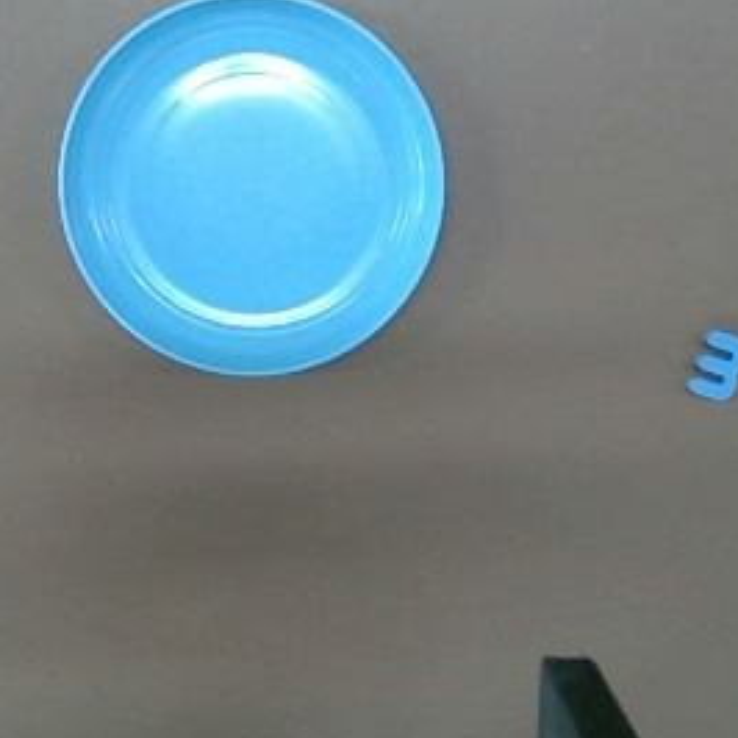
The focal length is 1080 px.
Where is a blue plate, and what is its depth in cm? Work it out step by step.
Pixel: (253, 181)
Edges: (56, 183), (445, 183)
Span in pixels = 445 - 56 = 389 px
True span ≈ 19.8 cm
Distance = focal length · true span / span in pixels = 1080 · 19.8 / 389 = 55.0 cm
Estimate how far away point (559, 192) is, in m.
0.573
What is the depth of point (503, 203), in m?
0.574
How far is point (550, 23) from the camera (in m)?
0.559
